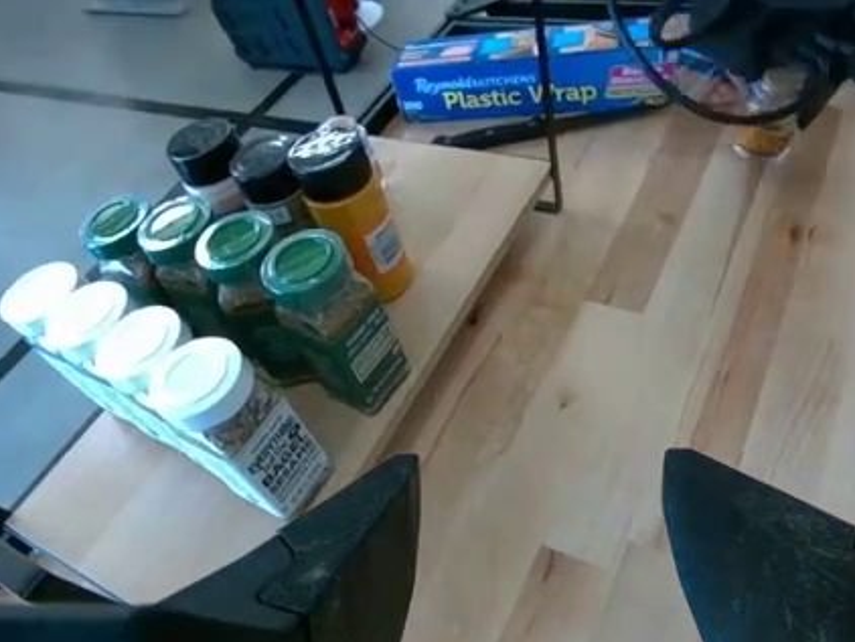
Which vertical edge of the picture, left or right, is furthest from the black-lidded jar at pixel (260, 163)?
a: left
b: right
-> b
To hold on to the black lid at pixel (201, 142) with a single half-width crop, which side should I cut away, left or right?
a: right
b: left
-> a
